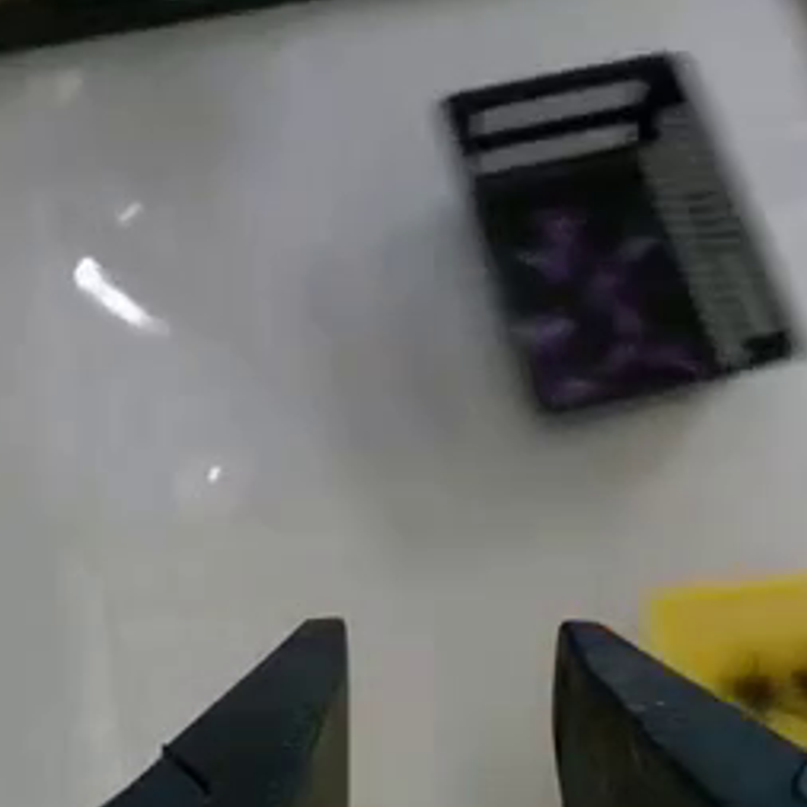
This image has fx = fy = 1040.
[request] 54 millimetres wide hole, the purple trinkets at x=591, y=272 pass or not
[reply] No.
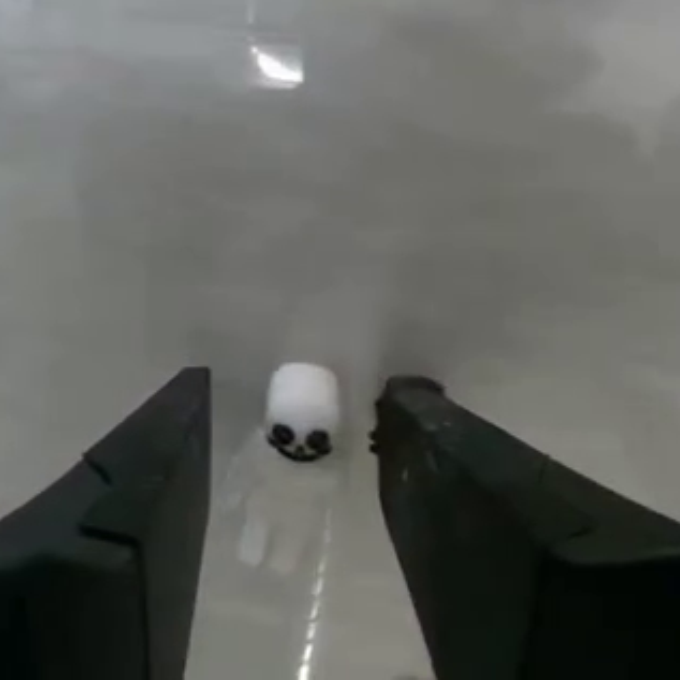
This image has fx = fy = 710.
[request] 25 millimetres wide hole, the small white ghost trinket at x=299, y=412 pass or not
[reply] Yes.
